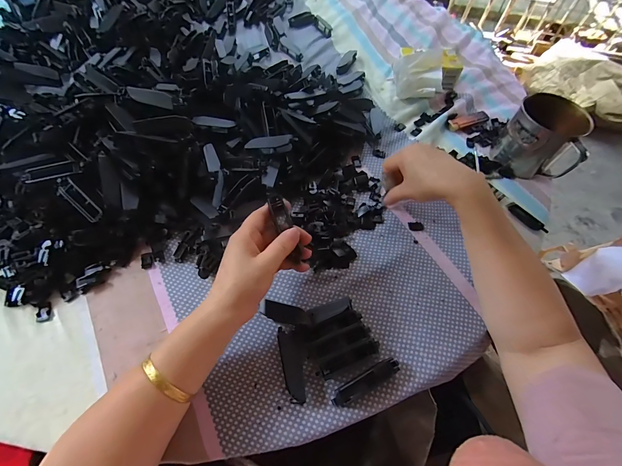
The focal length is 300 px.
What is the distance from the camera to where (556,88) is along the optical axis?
1.885 metres

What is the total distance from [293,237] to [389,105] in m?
0.378

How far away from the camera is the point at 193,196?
395mm

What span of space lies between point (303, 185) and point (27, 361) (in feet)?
1.188

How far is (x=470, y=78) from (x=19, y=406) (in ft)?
2.680

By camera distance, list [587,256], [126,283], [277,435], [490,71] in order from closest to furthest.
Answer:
[277,435]
[126,283]
[490,71]
[587,256]

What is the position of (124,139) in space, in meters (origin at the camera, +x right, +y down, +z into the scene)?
(-0.225, -0.113, 0.363)

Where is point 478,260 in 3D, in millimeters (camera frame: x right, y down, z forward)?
(186, 31, 336)

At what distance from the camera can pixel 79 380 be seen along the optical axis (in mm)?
302

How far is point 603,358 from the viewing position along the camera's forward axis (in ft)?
1.938

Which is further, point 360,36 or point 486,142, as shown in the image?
point 360,36

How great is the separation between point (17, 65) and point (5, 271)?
1.292 feet

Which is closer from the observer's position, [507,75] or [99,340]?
[99,340]

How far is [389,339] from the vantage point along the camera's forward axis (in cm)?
33.6

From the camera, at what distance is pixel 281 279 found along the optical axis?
1.189ft

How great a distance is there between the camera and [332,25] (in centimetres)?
68.5

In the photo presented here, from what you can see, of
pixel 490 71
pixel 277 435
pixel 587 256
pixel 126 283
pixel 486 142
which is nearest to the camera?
pixel 277 435

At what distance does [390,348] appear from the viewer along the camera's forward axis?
332mm

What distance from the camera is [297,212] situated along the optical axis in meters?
0.406

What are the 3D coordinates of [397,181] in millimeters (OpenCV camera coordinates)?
(114, -67, 394)

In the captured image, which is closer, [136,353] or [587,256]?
[136,353]

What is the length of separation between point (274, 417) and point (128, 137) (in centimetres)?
35.6

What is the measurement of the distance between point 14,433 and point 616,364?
0.906m
